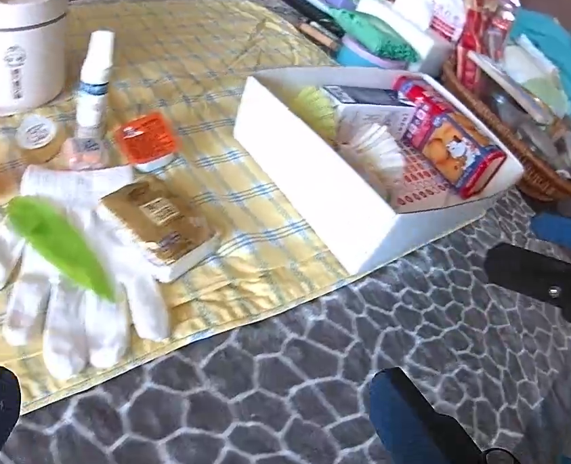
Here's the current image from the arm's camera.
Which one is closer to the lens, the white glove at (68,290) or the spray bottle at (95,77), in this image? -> The white glove
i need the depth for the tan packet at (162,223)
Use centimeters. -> 27.2 cm
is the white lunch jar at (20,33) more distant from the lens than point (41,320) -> Yes
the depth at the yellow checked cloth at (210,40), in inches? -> 21.4 in
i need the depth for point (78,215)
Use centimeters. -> 27.9 cm
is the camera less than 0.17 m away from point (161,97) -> No
